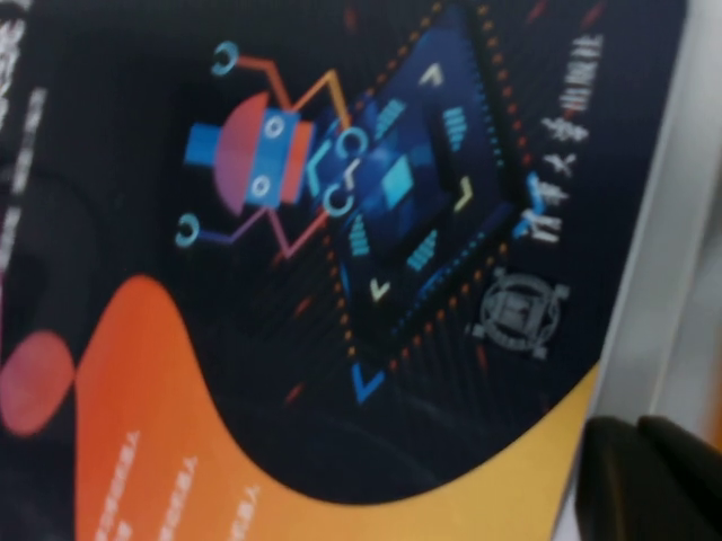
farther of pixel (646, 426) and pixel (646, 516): pixel (646, 426)
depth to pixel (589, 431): 11 cm
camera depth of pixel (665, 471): 9 cm
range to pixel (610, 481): 10 cm
